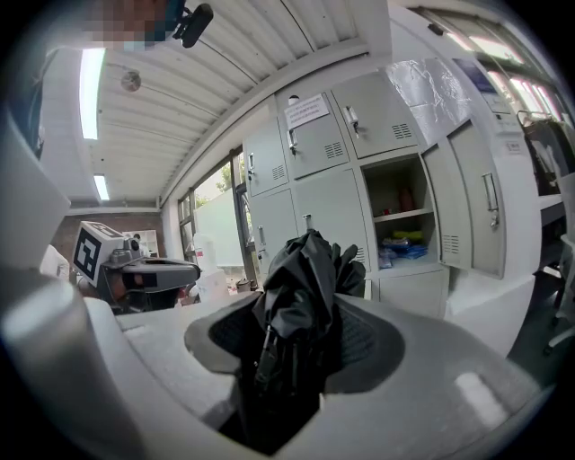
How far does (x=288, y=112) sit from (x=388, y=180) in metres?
0.724

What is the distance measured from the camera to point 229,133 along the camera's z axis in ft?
5.136

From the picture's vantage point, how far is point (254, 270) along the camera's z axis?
1.852 metres

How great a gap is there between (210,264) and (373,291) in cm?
163.6

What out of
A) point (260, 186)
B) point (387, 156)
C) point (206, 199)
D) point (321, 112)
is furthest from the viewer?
point (206, 199)

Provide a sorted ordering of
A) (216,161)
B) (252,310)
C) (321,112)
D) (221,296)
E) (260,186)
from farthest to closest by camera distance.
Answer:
(216,161) → (221,296) → (260,186) → (321,112) → (252,310)

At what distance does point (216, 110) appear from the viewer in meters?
1.352

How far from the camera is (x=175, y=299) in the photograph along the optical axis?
0.165 m

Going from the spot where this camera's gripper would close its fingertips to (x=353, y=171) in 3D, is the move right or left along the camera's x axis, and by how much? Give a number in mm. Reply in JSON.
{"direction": "right", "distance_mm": 265}

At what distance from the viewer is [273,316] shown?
0.080 meters

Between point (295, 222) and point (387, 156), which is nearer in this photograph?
point (387, 156)

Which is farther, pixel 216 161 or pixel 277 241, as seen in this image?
pixel 216 161

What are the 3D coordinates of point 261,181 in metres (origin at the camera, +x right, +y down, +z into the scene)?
(-0.157, -0.261, 0.733)

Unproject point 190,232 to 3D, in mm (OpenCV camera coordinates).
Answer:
(-2342, 114, 2808)

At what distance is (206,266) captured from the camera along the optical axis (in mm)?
1434

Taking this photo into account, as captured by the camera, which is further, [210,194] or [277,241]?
[210,194]

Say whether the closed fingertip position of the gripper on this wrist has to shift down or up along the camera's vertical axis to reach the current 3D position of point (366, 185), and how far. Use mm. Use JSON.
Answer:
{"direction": "up", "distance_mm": 220}

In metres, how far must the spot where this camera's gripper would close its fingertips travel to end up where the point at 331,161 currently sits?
0.578

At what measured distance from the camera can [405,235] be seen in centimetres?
61.2

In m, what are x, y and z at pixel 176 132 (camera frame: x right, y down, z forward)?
(-1.689, -1.418, 1.423)

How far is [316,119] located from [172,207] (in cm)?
406.6

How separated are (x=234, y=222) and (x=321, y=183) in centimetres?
175.3

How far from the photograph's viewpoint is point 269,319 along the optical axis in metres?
0.080

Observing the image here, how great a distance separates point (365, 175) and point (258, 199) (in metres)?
0.585

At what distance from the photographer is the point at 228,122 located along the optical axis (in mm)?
1462

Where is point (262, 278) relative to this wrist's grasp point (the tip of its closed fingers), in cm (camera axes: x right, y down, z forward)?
(-15.2, 24.7, 66.2)

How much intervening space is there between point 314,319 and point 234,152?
2.431 meters
